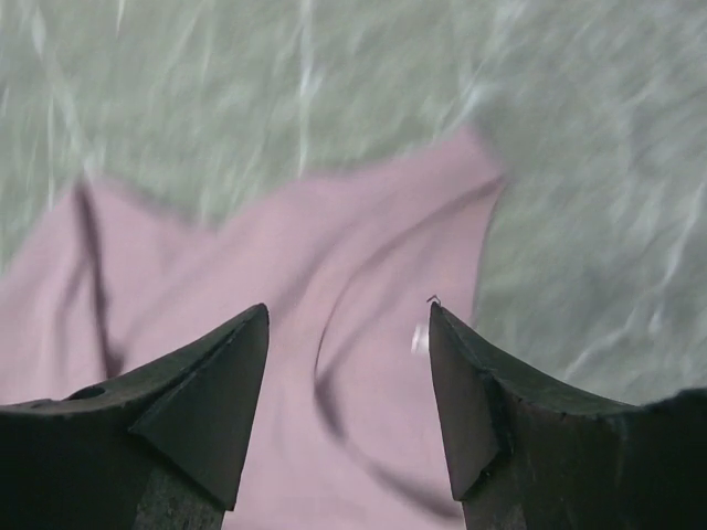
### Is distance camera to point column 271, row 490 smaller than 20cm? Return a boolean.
False

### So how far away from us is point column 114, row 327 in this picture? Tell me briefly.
Looks like 31.7cm.

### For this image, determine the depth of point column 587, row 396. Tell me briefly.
About 7.6cm.

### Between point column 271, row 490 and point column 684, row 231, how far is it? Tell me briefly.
Close to 33.2cm.

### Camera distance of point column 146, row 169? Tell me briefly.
Roughly 32.5cm.

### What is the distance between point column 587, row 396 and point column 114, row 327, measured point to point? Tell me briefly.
Just about 32.9cm.

